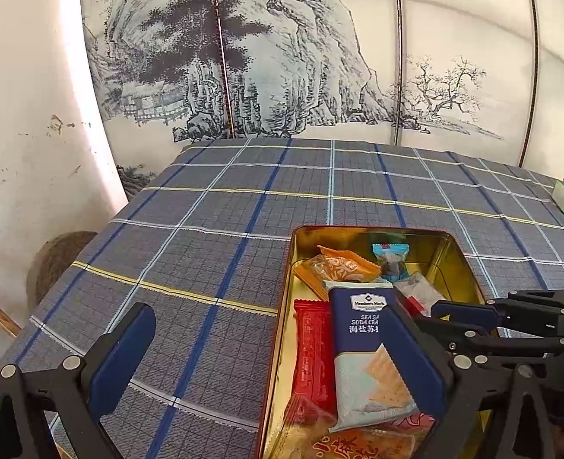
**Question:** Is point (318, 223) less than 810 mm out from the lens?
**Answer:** yes

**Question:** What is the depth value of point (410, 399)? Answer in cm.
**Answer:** 12.8 cm

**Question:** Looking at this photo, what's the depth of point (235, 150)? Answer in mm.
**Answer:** 599 mm

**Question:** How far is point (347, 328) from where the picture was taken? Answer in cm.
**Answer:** 17.4 cm

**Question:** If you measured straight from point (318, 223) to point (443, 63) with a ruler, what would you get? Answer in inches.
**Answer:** 25.3 in

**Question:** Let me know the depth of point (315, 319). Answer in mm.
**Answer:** 215 mm

